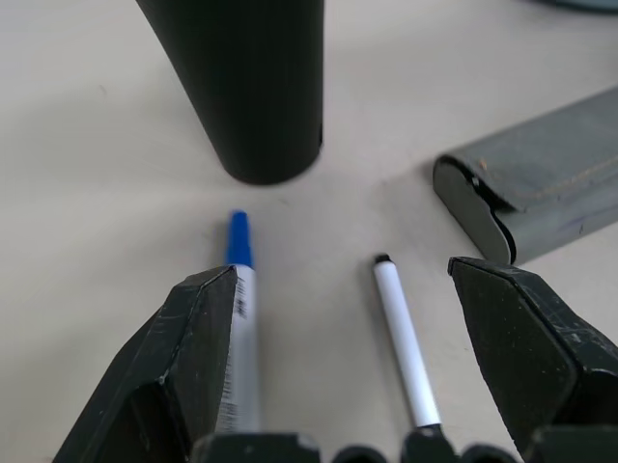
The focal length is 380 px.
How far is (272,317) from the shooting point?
15.3 centimetres

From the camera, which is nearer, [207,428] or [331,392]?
[207,428]

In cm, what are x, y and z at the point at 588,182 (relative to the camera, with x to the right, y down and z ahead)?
(10.7, -1.9, 14.5)

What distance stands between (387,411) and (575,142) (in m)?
0.126

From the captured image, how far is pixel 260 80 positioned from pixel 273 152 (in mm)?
35

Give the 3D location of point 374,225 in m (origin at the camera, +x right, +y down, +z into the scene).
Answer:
(0.029, -0.003, 0.170)

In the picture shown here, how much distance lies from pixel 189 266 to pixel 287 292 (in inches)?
1.76

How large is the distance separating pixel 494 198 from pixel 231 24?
0.377 feet

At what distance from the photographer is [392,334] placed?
0.145 meters

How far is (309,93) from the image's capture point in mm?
162

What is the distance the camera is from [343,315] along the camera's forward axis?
0.498 feet

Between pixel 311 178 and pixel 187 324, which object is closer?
pixel 187 324

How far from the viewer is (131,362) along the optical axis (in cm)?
6.2

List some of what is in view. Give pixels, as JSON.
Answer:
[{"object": "blue marker", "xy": [238, 318]}]

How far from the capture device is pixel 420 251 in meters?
0.163

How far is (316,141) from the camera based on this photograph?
0.183 m

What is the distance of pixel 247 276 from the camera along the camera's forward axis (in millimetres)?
154
